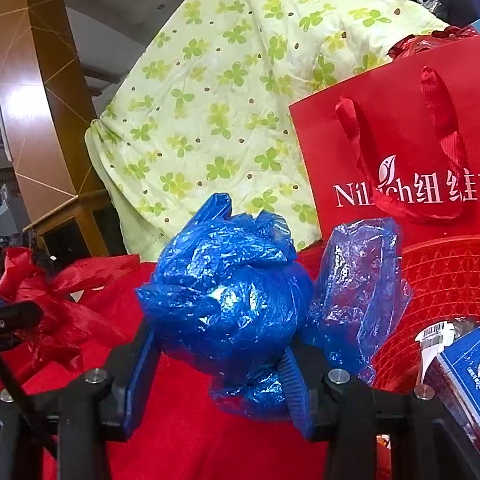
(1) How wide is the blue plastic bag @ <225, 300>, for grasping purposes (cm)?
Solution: Around 5.7 cm
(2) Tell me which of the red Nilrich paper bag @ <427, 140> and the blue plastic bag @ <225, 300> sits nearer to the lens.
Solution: The blue plastic bag
